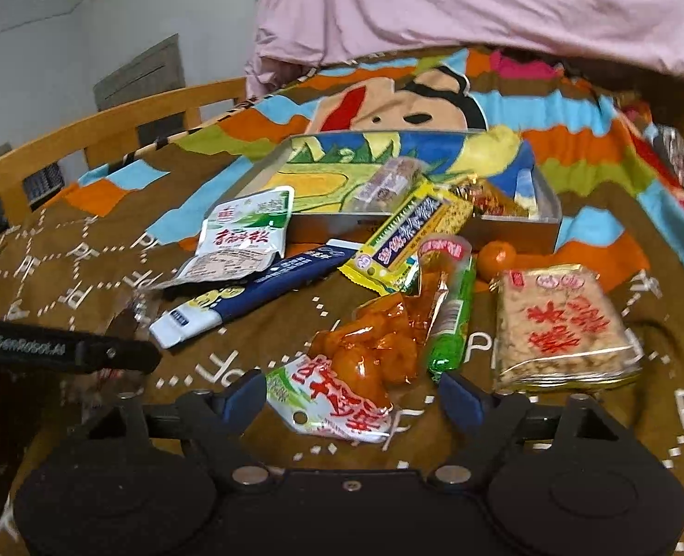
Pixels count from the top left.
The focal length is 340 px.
the spot at (372, 186) depth from viewpoint - 13.1 inches
the spot at (289, 235) distance from lens - 12.5 inches
the spot at (443, 412) depth (from camera) - 6.0 inches
